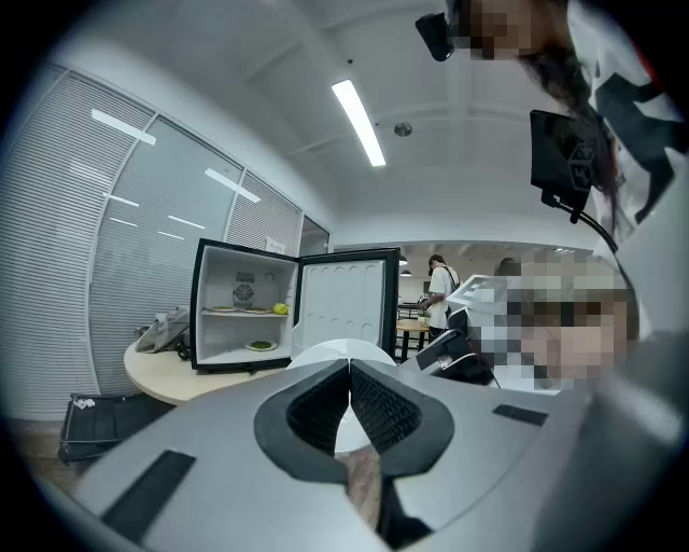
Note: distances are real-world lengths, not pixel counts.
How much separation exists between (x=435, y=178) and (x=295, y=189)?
99.22 inches

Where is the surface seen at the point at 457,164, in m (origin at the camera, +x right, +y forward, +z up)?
(2.073, 2.341, 2.117)

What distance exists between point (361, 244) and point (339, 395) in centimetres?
315.2

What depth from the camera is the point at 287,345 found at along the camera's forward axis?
0.68 m

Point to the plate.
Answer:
[328,353]

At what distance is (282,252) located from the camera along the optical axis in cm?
222.2

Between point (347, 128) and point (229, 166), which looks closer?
point (229, 166)

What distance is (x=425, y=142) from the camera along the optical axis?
82.19 inches

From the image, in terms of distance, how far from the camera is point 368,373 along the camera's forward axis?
0.09 m

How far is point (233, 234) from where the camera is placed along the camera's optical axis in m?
1.53

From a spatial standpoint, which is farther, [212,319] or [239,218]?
[239,218]

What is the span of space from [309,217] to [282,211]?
623 millimetres

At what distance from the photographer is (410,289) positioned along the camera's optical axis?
12.559ft

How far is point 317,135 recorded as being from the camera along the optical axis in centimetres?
210.4

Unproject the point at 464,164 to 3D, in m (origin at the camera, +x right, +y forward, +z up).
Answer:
(2.204, 2.279, 2.107)

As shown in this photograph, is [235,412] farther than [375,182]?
No

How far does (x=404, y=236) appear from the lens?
9.112 feet

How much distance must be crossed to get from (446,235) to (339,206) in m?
2.25
